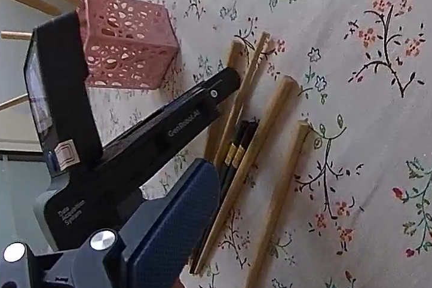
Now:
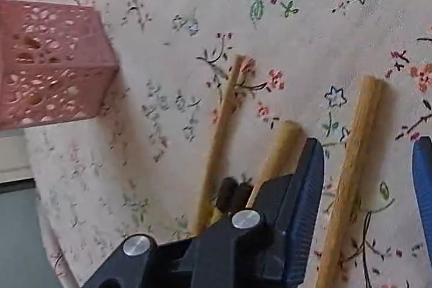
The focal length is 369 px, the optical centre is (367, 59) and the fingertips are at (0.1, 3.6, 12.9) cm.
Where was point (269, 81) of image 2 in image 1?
[276, 47]
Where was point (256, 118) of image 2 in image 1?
[267, 74]
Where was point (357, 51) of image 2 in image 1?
[328, 23]
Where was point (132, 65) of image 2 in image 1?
[189, 46]
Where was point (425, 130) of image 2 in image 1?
[366, 74]
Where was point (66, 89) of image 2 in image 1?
[135, 61]
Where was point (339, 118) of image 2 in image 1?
[315, 69]
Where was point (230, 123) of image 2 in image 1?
[252, 79]
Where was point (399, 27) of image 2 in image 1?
[354, 5]
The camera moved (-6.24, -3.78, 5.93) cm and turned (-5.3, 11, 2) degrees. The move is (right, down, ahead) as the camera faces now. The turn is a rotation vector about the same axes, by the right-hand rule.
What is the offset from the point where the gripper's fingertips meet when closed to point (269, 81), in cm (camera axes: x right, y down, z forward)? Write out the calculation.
Same point in image 1: (276, 47)
Lens distortion: small
Corrected for the turn = (276, 47) rotated by (5.3, -11, -2) degrees = (194, 15)
Shift in x = 194 - 269 = -75 px
Pixels from centre = 194 - 367 = -173 px
Depth = (focal length * move right - pixels from centre * move ahead) / shift = (369 * (-6.24) - (-173) * 5.93) / (-75) = (-2302.56 - (-1025.89)) / (-75) = -1276.67 / (-75) = 17.0 cm
Right of the camera = (x - centre x) * depth / focal length = (269 - 367) * 17.0 / 369 = -4.5 cm
Down from the camera = (y - centre y) * depth / focal length = (81 - 59) * 17.0 / 369 = 1.0 cm
Offset = (right, down, depth) - fingertips = (-4.5, 1.0, 17.0) - (0.1, 3.6, 12.9) = (-4.6, -2.6, 4.1) cm
Between the fingers? no
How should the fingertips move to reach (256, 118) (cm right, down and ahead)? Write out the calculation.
Same point in image 1: (267, 74)
Lens distortion: small
Corrected for the turn = (267, 74) rotated by (5.3, -11, -2) degrees = (186, 45)
Shift in y = 45 - 118 = -73 px
Pixels from centre = 45 - 59 = -14 px
Depth = (focal length * move down - pixels from centre * move ahead) / shift = (369 * (-3.78) - (-14) * 5.93) / (-73) = (-1394.82 - (-83.02)) / (-73) = -1311.8 / (-73) = 18.0 cm
Right of the camera ≈ -5.6 cm
Down from the camera ≈ 2.9 cm
Offset = (right, down, depth) - fingertips = (-5.6, 2.9, 18.0) - (0.1, 3.6, 12.9) = (-5.7, -0.7, 5.1) cm
Between the fingers? no
